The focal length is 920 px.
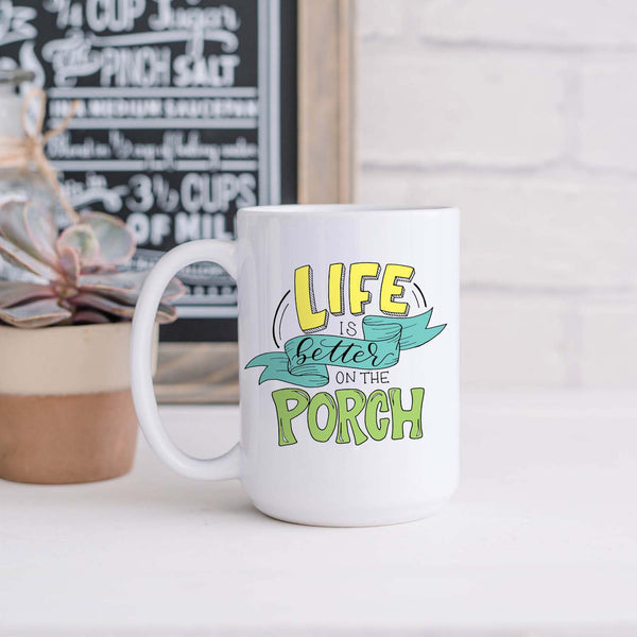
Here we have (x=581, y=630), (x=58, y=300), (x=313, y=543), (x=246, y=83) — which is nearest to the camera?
(x=581, y=630)

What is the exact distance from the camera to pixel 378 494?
488 millimetres

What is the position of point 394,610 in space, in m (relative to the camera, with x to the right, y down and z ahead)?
(0.03, 0.13, 0.40)

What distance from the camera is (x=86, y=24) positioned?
79 centimetres

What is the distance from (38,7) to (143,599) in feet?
1.87

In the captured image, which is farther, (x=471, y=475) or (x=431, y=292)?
(x=471, y=475)

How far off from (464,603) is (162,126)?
0.53 meters

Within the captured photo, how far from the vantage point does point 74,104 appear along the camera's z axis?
793 millimetres

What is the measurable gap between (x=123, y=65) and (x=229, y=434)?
0.34 m

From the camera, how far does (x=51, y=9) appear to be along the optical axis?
2.60ft

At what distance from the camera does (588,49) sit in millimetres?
852

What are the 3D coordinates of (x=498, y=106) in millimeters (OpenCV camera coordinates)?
(166, -196, 849)

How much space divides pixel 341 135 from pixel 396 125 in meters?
0.09

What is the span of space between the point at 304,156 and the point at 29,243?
0.90ft

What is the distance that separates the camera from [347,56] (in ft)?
2.55

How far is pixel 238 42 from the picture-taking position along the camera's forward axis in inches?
31.2

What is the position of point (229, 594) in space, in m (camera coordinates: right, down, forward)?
(-0.04, 0.12, 0.42)

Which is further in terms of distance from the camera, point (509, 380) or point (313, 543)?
point (509, 380)

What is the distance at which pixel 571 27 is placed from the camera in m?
0.85

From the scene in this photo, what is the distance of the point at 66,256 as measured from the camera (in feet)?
1.93

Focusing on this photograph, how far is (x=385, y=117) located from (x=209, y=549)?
50 centimetres

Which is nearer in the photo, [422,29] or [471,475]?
[471,475]

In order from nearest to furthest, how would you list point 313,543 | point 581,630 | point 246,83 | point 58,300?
point 581,630, point 313,543, point 58,300, point 246,83
